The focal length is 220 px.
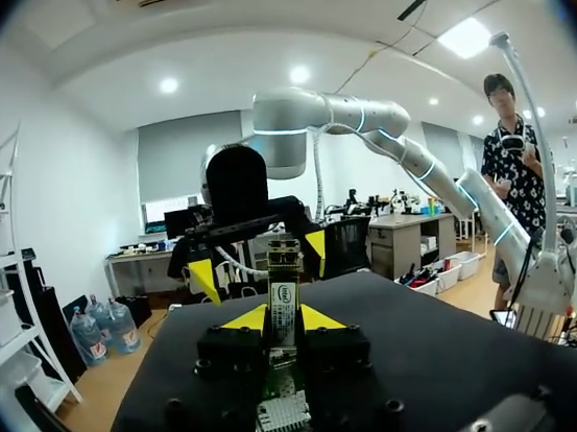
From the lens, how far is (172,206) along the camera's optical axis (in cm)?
296.8

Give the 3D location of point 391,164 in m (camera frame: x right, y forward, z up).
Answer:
(1.845, 3.549, 0.932)

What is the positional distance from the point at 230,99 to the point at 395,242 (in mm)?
2662

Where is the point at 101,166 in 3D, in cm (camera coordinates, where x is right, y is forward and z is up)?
(-241.9, 203.6, 67.7)

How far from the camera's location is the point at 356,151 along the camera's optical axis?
341.5 cm

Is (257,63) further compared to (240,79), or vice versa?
(240,79)

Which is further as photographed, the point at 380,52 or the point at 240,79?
the point at 240,79

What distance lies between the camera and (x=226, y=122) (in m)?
3.02

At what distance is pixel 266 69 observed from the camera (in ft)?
6.63

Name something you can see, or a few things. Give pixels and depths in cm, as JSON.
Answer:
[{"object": "optical module", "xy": [283, 305], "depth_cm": 10.2}]

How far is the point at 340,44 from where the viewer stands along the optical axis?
1597mm

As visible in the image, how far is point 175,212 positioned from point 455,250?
3.52m

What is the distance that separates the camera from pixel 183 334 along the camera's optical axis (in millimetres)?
435

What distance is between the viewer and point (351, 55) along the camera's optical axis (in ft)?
5.88

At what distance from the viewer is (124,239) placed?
2.48m

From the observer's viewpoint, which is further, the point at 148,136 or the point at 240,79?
the point at 148,136

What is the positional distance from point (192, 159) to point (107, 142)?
1.36 m

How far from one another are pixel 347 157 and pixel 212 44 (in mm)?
2612
